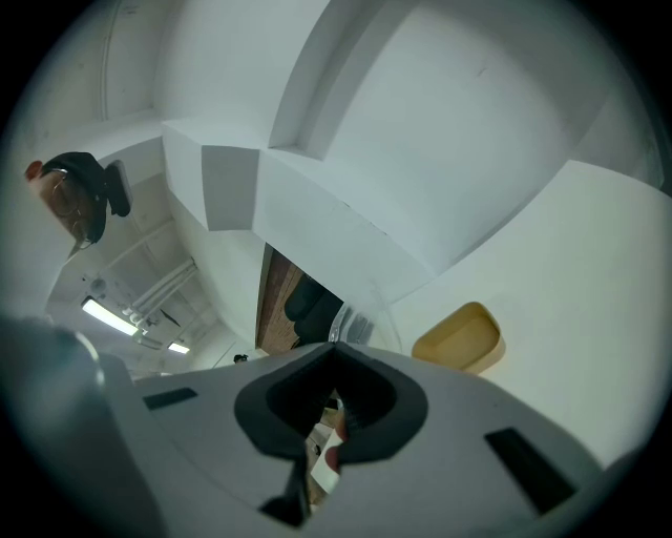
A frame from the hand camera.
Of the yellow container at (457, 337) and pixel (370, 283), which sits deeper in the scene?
That's pixel (370, 283).

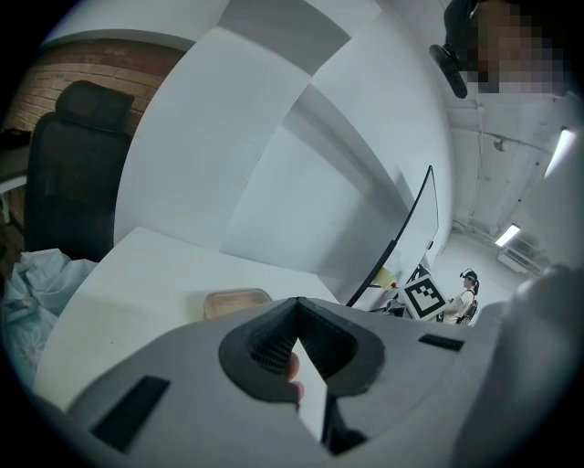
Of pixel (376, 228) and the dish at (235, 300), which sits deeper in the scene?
That's pixel (376, 228).

